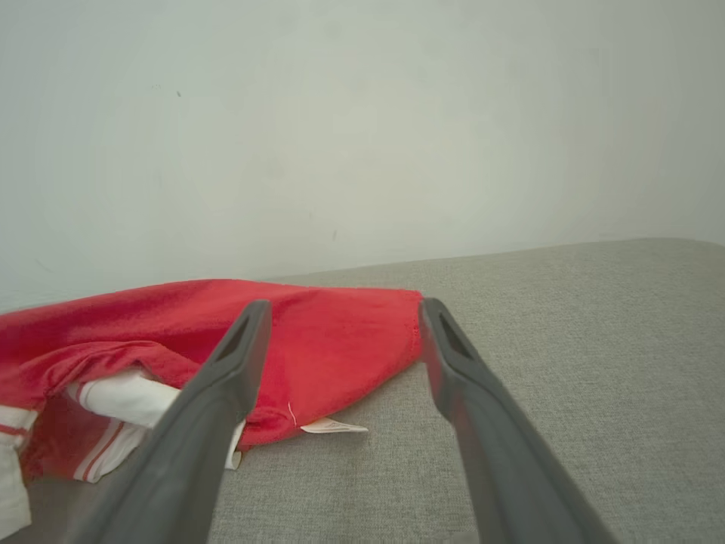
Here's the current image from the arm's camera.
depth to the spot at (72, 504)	8 inches.
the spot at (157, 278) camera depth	27 inches.
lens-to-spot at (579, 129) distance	20 inches.
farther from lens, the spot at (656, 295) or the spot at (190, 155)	The spot at (190, 155).
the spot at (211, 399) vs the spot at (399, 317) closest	The spot at (211, 399).
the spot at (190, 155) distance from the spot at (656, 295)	25 inches.
